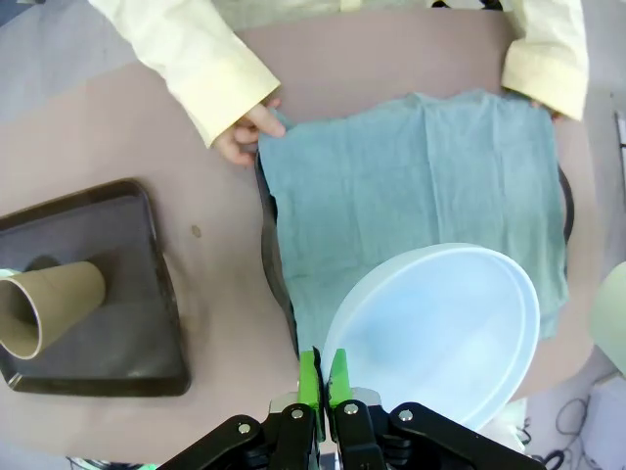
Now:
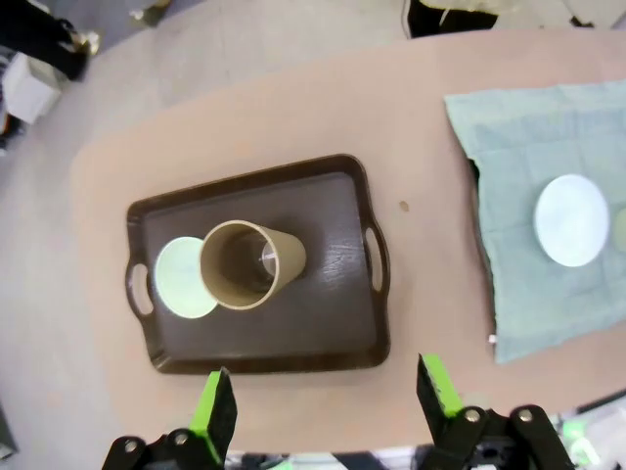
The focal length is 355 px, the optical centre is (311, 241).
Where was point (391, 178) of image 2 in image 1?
[182, 200]
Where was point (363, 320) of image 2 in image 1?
[165, 349]
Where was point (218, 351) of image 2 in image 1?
[51, 371]
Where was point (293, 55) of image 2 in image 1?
hidden
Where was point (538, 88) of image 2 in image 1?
[371, 85]
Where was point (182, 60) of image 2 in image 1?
[64, 39]
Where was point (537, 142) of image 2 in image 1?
[357, 153]
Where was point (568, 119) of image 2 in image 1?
[403, 125]
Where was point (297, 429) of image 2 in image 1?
[131, 445]
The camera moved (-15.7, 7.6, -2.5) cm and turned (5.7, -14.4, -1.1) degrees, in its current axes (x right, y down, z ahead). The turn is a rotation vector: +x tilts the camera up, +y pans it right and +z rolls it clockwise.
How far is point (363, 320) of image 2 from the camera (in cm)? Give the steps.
Same point in image 1: (165, 349)
Lens distortion: too large to triangulate
Estimated depth ≈ 47.5 cm
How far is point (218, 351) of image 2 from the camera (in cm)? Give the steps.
Same point in image 1: (51, 371)
Lens distortion: too large to triangulate
Estimated depth ≈ 52.5 cm
